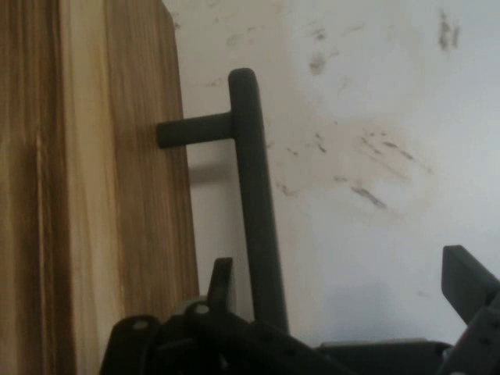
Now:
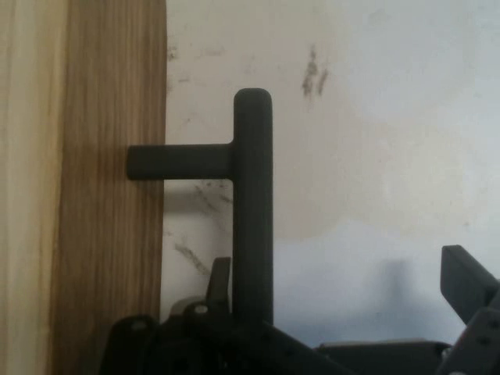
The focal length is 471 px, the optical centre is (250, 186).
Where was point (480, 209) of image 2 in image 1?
out of view
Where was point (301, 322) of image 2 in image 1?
[475, 236]
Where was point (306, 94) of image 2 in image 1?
[446, 48]
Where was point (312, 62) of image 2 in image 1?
[444, 22]
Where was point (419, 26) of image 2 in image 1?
out of view
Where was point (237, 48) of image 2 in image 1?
[379, 20]
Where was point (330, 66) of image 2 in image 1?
[462, 23]
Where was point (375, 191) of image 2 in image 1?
out of view
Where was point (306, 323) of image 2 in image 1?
[480, 236]
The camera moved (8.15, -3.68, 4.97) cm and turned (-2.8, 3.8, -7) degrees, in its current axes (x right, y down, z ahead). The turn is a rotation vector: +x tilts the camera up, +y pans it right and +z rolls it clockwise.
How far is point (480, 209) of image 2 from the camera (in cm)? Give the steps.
In image 1: out of view, so can't triangulate
Depth by eye ≈ 23.1 cm
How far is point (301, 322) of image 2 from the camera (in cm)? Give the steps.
In image 1: (475, 236)
Lens distortion: small
Corrected for the turn = (475, 236) rotated by (2.8, -3.8, 7) degrees = (431, 236)
Parallax in x = 431 − 301 = 130 px
Pixels from centre = 431 − 250 = 181 px
Depth = (focal length × move right − pixels from centre × move ahead) / parallax = (471 × 8.15 − 181 × 4.97) / 130 = (3838.65 − 899.57) / 130 = 2939.08 / 130 = 22.6 cm
